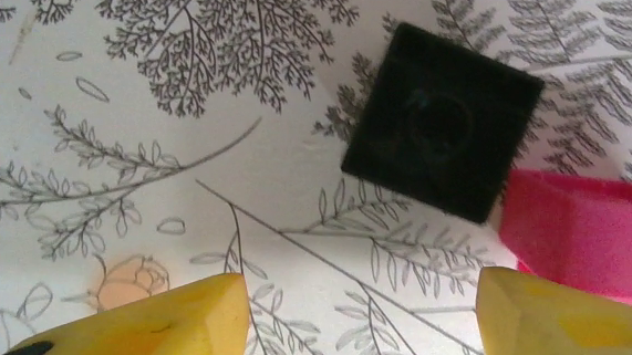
**Would the jaws have to travel up or down in the wrist-cam image to be aimed directly at the black brick at 443,121?**
up

**need to line up on the pink block at 605,239, how much each way**
right: 0.045 metres; up: 0.020 metres

**how far forward along the gripper's pointing direction is the black brick at 443,121 relative to the finger tips**
roughly 0.009 metres

